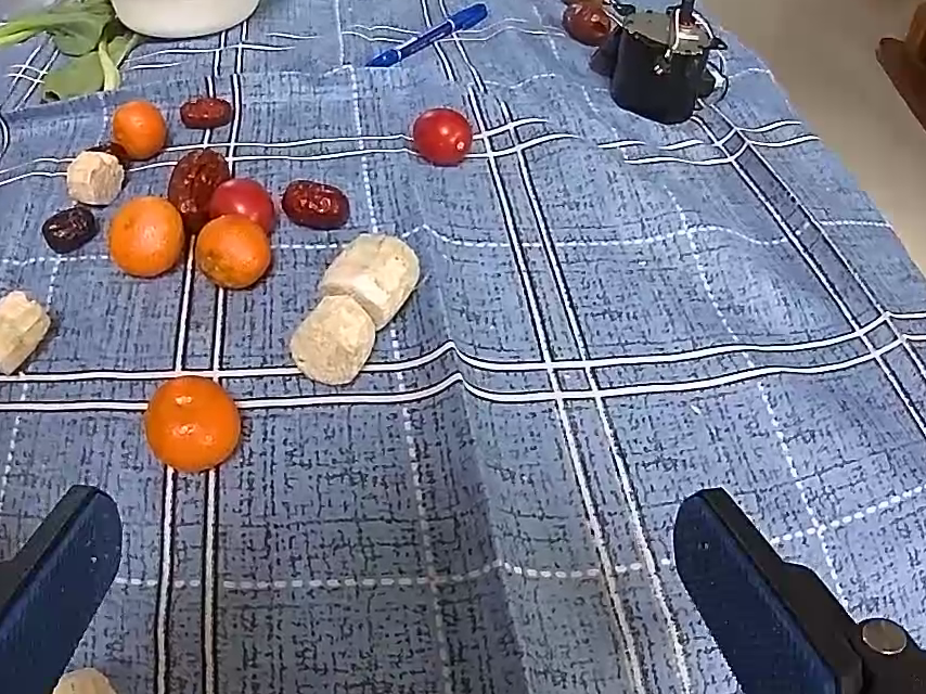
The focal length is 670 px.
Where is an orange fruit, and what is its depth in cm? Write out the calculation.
Pixel: (193, 418)
Endpoints: (191, 375), (191, 471)
Apparent size = 471 - 375 = 96 px
True size ≈ 3.3 cm
Distance = focal length * true size / apparent size = 670 * 3.3 / 96 = 23.0 cm
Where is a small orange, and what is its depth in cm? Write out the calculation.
Pixel: (230, 246)
Endpoints: (205, 226), (262, 277)
Apparent size = sqrt((262 - 205)^2 + (277 - 226)^2) = 76 px
True size ≈ 3.3 cm
Distance = focal length * true size / apparent size = 670 * 3.3 / 76 = 29.1 cm
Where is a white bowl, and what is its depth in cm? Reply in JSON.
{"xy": [205, 7], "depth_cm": 42.1}
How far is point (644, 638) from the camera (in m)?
0.182
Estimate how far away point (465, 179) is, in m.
0.342
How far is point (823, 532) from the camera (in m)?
0.200
